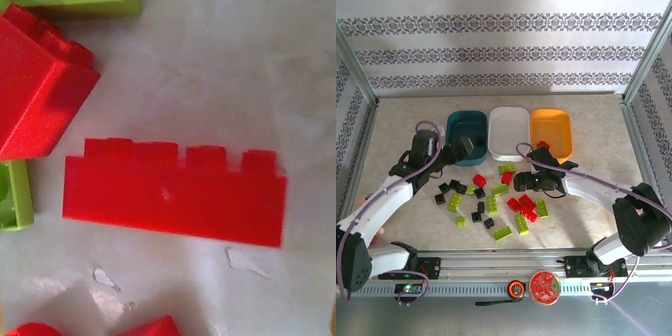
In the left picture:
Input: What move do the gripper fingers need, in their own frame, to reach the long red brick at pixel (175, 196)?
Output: Right by 0.2 cm, up by 1.4 cm, forward by 2.7 cm.
